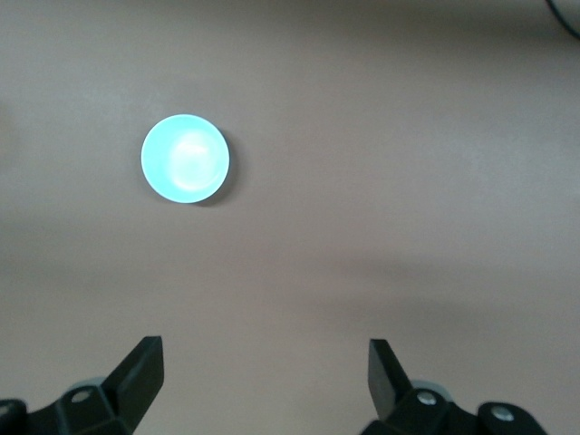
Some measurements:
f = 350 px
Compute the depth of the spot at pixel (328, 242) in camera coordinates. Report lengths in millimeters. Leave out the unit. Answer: 547
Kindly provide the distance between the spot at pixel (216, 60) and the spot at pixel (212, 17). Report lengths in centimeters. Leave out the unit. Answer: 6.0
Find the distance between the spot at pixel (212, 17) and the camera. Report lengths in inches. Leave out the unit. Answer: 19.9
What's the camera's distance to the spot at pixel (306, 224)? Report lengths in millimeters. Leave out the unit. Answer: 543
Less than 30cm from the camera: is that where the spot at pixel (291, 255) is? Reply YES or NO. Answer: NO
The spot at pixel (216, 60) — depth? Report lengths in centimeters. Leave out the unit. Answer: 51.2
